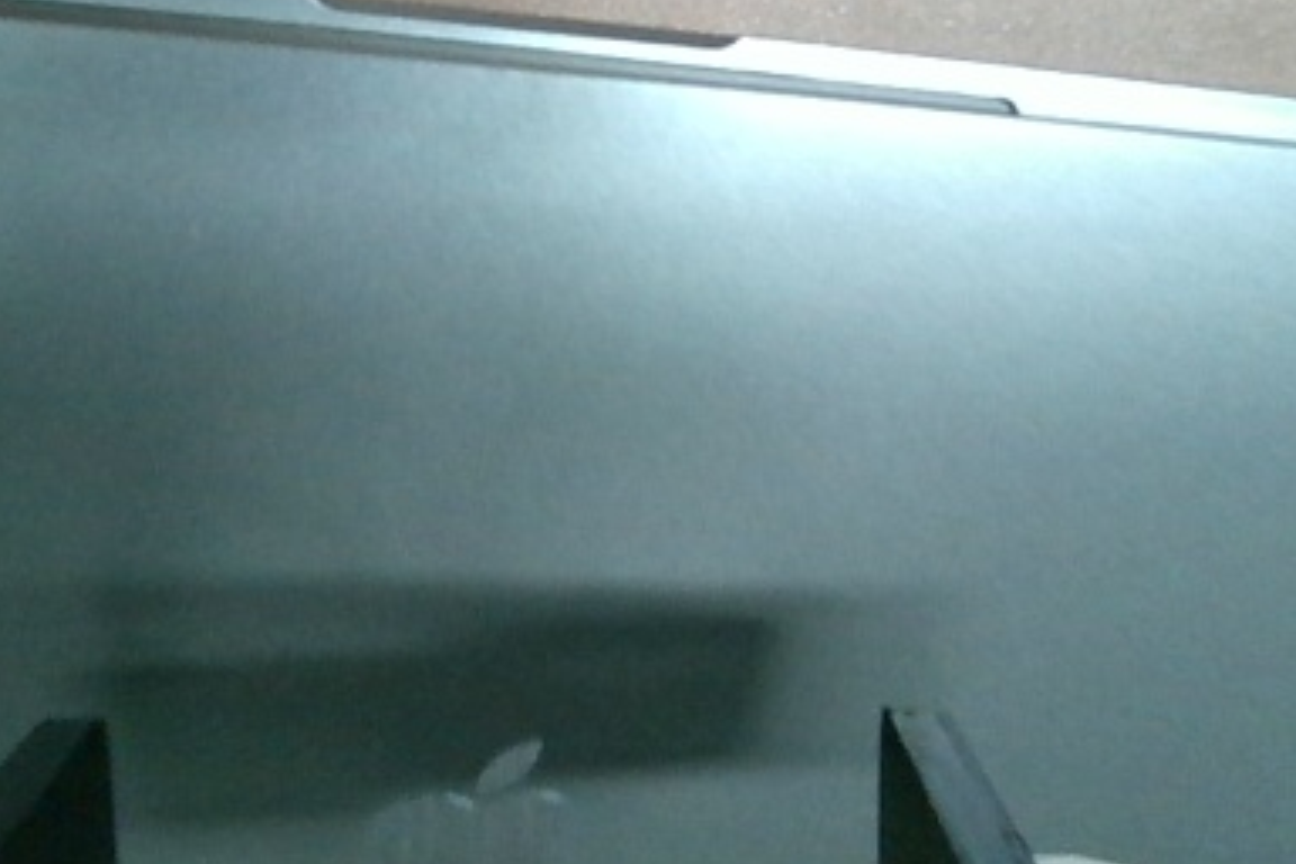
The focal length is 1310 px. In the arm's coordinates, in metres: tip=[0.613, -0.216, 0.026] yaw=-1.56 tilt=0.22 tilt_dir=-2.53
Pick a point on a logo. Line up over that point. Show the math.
Logo: pixel (480, 858)
Where the gripper would land: (495, 682)
Gap right in the image ~ -0.003 m
Gap up in the image ~ -0.029 m
Image right, in the arm's axes = (cos(yaw), sin(yaw)) = (cos(-1.56), sin(-1.56)) = (0.011, -1.000)
Image up, in the arm's axes = (-sin(yaw), cos(yaw)) = (1.000, 0.011)
Move = gap right * image right + gap up * image up = -0.003 * (0.011, -1.000) + (-0.029) * (1.000, 0.011) = (-0.029, 0.003) m
Goal = tip + move = (0.613, -0.216) + (-0.029, 0.003) = (0.584, -0.213) m
Distance to move = sqrt((-0.029)**2 + 0.003**2) = 0.029 m
Lined up already (within 0.02 m)? 0.029 >= 0.02, so no
